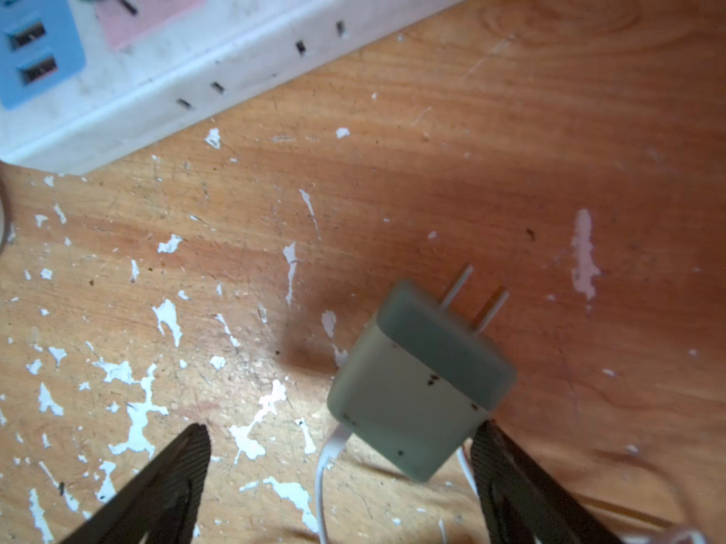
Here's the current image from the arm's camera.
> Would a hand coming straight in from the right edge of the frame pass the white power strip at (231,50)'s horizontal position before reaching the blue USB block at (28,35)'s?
Yes
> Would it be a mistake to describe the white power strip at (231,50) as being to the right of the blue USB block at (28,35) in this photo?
No
